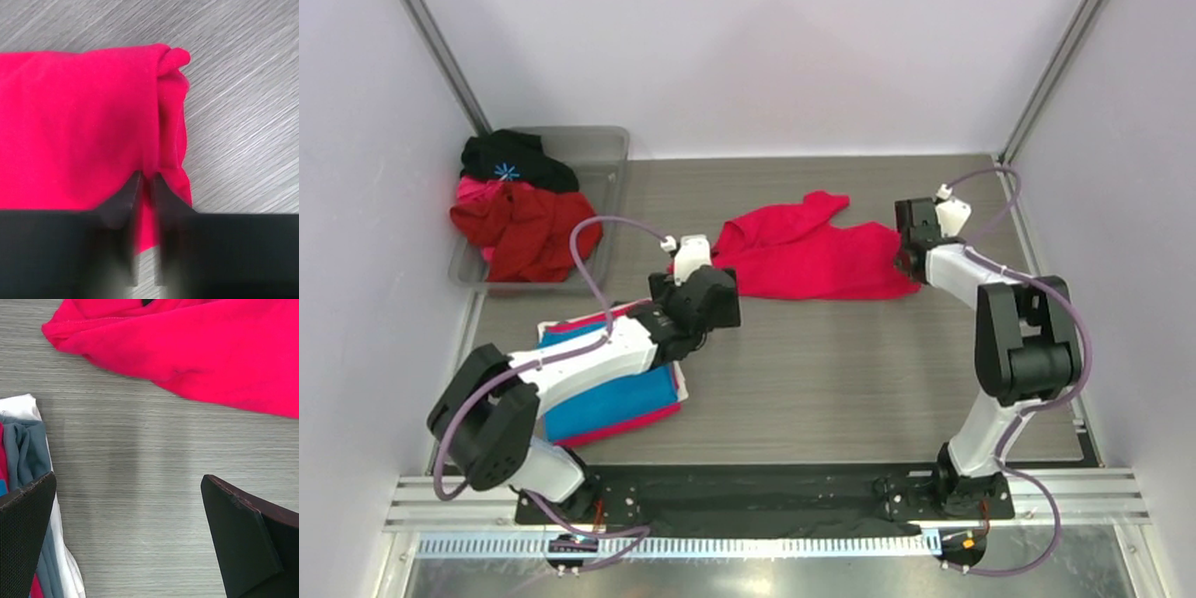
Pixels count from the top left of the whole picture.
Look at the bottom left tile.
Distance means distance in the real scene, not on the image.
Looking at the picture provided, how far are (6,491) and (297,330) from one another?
28.8cm

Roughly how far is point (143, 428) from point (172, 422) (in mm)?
29

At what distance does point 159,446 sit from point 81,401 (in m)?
0.087

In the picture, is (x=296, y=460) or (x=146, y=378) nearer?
(x=146, y=378)

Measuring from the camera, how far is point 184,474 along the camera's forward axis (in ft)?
0.795

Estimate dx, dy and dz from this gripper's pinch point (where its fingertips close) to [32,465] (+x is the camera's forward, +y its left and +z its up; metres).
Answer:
(0.049, 0.086, 0.005)

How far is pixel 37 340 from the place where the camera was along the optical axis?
0.757 feet

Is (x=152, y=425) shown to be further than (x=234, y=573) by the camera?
Yes

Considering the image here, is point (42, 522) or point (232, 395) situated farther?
point (232, 395)

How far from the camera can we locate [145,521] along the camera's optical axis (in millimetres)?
236

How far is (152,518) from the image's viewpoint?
9.31 inches

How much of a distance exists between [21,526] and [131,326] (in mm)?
169

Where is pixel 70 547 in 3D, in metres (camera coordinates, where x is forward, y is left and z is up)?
(0.226, 0.074, -0.093)

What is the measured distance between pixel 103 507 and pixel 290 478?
0.191 meters

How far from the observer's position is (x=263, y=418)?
25.4 cm

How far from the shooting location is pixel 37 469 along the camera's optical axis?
19.9cm

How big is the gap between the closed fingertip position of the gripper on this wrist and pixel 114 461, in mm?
89

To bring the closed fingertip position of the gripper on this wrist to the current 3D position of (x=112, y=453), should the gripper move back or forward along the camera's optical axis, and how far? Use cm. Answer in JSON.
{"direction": "forward", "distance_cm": 8.6}

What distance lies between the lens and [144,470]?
0.238 metres

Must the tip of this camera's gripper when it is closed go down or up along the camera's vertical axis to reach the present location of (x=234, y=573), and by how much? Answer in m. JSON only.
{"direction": "down", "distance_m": 0.035}

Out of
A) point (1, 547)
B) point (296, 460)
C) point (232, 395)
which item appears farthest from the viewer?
point (296, 460)

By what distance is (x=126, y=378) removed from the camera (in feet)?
0.786

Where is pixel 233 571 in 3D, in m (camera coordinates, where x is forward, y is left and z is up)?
(0.109, -0.037, -0.054)

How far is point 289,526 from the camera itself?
0.073 meters

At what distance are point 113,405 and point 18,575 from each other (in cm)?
16.9

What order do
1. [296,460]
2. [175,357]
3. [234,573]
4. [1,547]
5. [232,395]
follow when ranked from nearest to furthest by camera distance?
[1,547] → [234,573] → [175,357] → [232,395] → [296,460]

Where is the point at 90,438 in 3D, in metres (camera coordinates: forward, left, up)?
(0.233, 0.057, 0.009)
